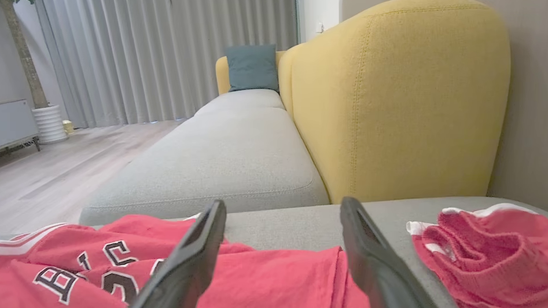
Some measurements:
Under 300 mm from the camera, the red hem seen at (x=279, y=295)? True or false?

True.

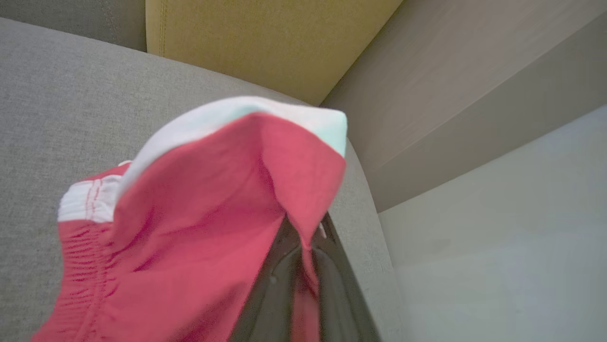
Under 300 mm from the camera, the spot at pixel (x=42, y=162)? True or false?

True.

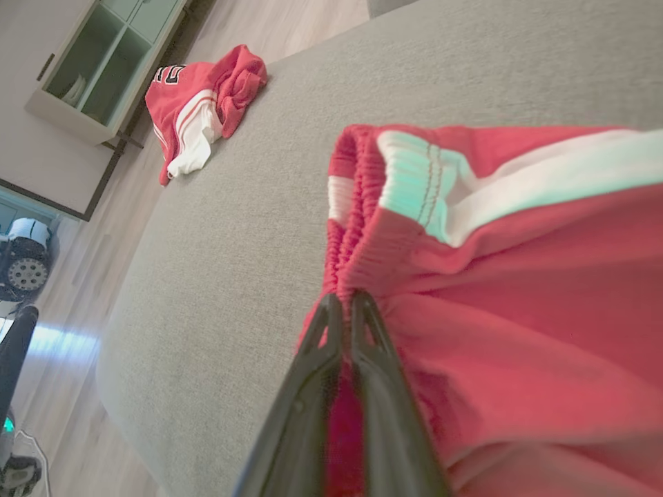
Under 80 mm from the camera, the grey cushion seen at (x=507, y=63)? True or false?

False.

